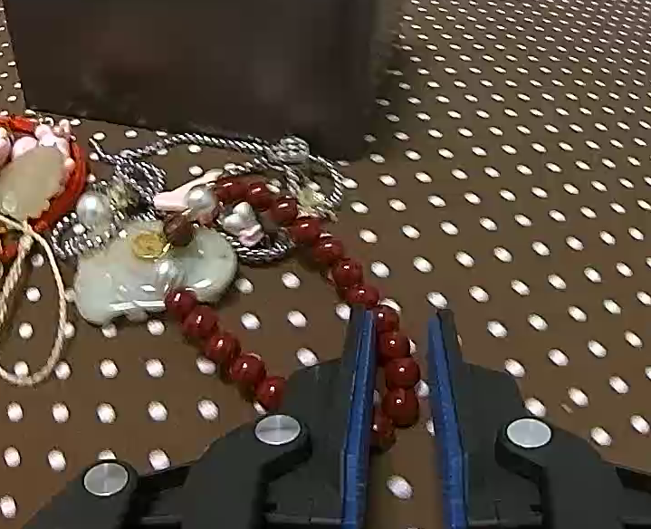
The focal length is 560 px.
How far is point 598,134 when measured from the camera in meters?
0.195

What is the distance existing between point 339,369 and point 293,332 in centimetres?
3.9

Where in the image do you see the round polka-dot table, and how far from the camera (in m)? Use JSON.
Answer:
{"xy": [581, 187], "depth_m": 0.172}

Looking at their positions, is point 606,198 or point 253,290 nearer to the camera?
point 253,290

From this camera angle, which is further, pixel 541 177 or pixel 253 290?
pixel 541 177

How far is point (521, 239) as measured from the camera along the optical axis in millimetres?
156

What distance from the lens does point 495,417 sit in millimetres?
83

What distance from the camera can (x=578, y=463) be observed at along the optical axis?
0.220 feet

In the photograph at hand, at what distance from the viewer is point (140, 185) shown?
16.6 centimetres

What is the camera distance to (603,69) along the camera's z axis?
9.36 inches

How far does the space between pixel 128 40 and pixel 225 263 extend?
0.282 feet

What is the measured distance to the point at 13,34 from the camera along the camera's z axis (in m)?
0.175

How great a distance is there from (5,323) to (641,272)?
7.02 inches

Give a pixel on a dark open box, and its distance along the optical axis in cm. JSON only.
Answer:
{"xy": [205, 19], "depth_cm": 15.3}

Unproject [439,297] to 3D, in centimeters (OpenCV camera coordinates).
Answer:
(2.9, 0.9, 14.3)

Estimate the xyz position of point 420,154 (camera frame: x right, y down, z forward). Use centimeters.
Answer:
(3.2, -3.7, 18.3)

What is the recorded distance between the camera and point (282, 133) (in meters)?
0.177

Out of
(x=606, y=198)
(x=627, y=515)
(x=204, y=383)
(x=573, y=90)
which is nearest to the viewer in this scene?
(x=627, y=515)

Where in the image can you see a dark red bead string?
(347, 274)

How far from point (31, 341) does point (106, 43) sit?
0.100 metres
